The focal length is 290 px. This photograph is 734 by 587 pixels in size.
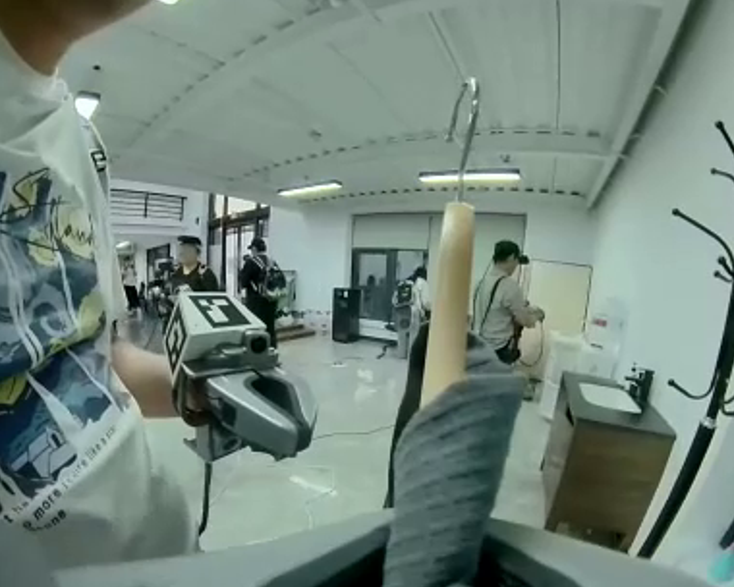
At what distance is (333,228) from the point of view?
18.731ft

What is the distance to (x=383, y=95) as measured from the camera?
2.543 m

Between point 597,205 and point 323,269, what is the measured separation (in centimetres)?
478.4

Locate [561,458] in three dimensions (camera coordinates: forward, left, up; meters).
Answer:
(1.003, -0.882, -0.742)

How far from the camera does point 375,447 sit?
1984 mm

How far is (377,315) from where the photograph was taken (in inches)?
215.03

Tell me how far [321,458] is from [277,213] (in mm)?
5454

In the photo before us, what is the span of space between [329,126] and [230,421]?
364.1cm

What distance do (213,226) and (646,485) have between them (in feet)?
24.228

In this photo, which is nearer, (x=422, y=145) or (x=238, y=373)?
(x=238, y=373)

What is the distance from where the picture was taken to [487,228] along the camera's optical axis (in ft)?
14.849

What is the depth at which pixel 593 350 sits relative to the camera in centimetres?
186.6

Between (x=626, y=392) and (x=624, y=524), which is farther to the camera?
(x=626, y=392)

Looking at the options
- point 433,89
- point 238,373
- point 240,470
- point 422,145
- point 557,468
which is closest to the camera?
point 238,373

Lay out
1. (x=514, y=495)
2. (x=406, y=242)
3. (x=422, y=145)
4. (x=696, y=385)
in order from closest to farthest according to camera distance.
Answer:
1. (x=696, y=385)
2. (x=514, y=495)
3. (x=422, y=145)
4. (x=406, y=242)

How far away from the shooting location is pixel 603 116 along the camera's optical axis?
1.942 metres

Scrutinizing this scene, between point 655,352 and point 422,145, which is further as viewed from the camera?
point 422,145

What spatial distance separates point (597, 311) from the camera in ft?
6.263

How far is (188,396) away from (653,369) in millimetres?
1912

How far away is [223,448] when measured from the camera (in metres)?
0.274

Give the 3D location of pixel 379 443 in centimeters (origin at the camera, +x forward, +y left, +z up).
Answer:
(203.2, -6.3, -112.7)

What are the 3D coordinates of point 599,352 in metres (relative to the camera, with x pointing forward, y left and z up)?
(1.836, -1.846, -0.401)

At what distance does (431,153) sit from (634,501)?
361.0 centimetres
